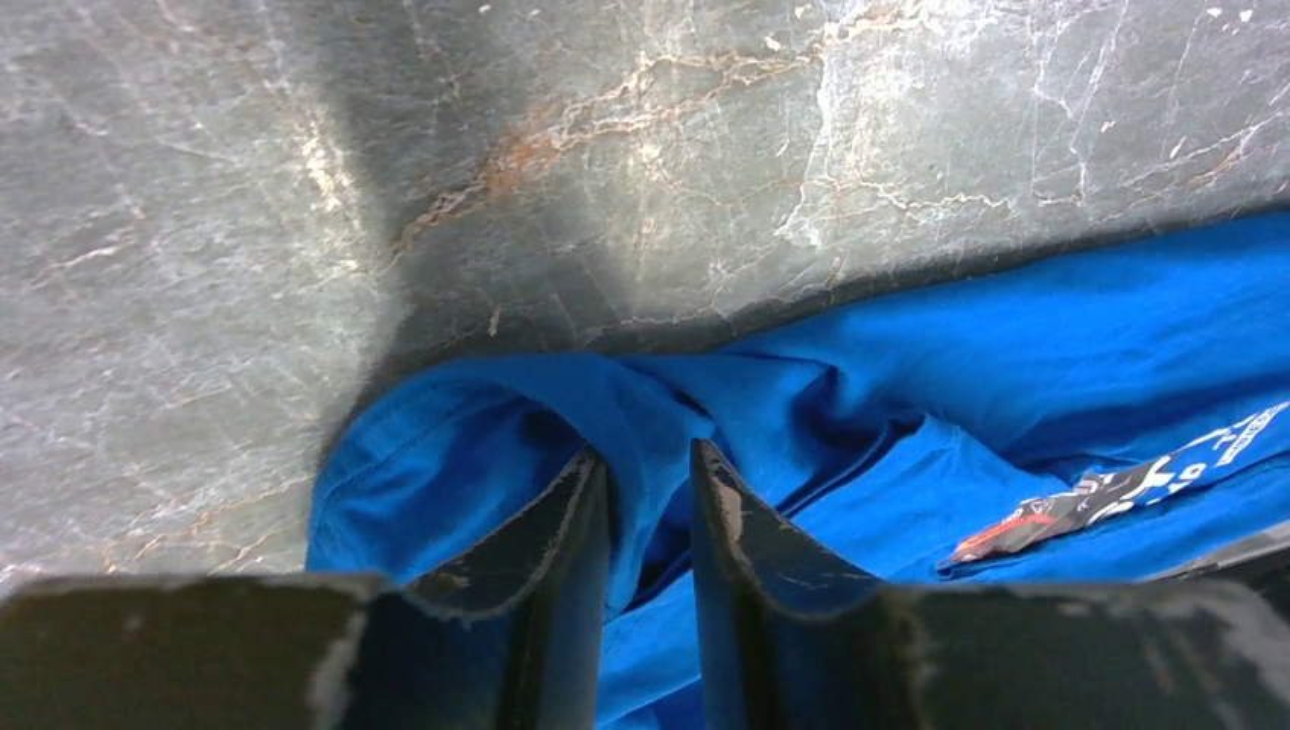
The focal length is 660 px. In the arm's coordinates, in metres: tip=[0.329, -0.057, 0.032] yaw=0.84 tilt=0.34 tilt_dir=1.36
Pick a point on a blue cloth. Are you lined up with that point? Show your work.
Blue cloth: at (1117, 387)
Where the gripper would land: (646, 449)
Error right in the picture ≈ 0.180 m
Error up in the picture ≈ -0.045 m (measured in the arm's xy plane; from this camera angle, the point appears above the landing spot)
Picture right, in the arm's axes = (cos(yaw), sin(yaw)) = (cos(0.84), sin(0.84)) = (0.667, 0.745)
Picture up, in the arm's axes = (-sin(yaw), cos(yaw)) = (-0.745, 0.667)
Move = error right × picture right + error up × picture up = 0.180 × (0.667, 0.745) + (-0.045) × (-0.745, 0.667) = (0.154, 0.104) m
New position = tip + move = (0.329, -0.057) + (0.154, 0.104) = (0.483, 0.047) m
Distance to move = √(0.154² + 0.104²) = 0.186 m
Lined up (within 0.02 m)? 0.186 ≥ 0.02, so no
